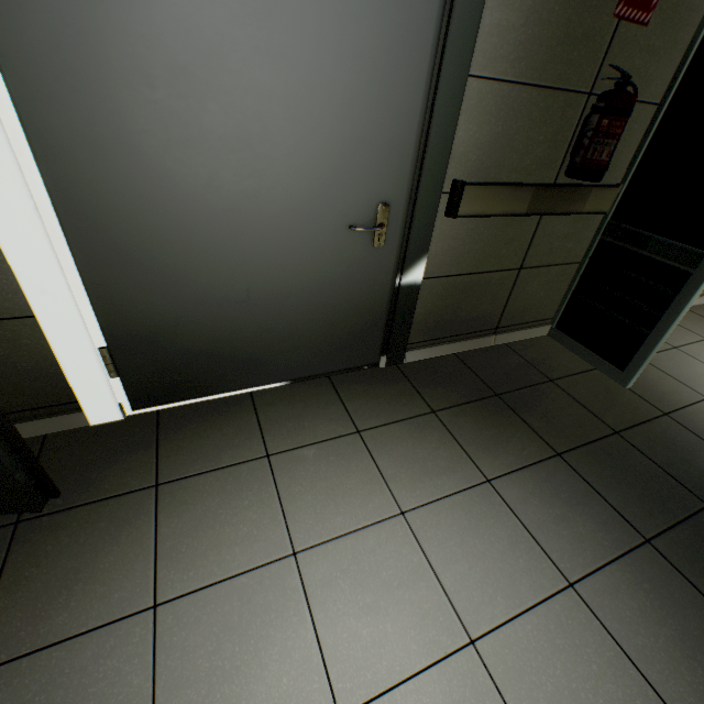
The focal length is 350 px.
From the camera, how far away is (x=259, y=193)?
1507 millimetres

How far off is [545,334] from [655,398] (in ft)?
2.84

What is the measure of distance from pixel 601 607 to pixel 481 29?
2391 millimetres

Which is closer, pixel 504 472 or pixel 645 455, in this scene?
pixel 504 472

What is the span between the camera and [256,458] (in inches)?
69.3

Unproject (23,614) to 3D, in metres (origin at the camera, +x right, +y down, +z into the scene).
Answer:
(-1.10, 0.88, 1.18)

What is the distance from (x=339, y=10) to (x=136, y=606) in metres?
2.23

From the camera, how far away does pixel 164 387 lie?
6.16 ft

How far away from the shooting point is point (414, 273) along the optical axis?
2.07m

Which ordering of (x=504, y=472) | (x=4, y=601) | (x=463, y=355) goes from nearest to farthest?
(x=4, y=601), (x=504, y=472), (x=463, y=355)

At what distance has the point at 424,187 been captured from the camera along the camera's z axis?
5.84 feet

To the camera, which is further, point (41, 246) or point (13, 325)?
point (13, 325)

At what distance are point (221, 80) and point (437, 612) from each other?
2.07 meters

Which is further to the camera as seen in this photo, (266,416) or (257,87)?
(266,416)

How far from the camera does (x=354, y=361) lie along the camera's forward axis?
7.61 feet

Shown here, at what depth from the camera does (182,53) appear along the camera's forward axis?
117 cm

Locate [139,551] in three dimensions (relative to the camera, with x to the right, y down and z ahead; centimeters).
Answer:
(-83, 78, 137)

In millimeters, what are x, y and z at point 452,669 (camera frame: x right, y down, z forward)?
(335, 1057, 1172)

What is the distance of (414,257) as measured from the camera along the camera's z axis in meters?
2.01

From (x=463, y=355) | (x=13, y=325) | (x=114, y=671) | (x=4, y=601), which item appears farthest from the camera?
(x=463, y=355)

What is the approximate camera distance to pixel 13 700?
1023mm

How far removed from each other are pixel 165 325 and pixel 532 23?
215 centimetres

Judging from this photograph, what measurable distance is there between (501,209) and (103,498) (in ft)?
8.09
